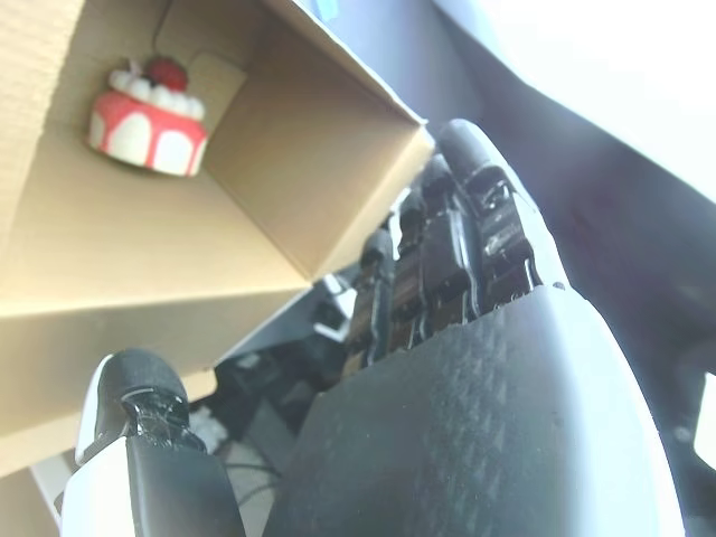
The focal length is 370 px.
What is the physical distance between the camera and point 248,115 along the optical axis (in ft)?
0.986

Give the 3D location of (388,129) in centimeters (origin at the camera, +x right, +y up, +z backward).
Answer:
(0.4, 10.5, -24.7)

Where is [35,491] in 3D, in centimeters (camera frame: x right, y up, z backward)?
(-51.0, -30.3, -52.1)

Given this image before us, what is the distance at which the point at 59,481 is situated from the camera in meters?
0.568

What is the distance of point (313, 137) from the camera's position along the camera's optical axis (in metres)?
0.274

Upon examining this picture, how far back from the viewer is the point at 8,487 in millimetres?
506

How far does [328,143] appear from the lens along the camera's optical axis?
0.880 feet

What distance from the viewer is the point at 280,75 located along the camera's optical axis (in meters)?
0.286

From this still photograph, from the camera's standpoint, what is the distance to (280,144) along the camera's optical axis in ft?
0.944

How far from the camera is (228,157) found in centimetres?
31.1

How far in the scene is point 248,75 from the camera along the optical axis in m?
0.299
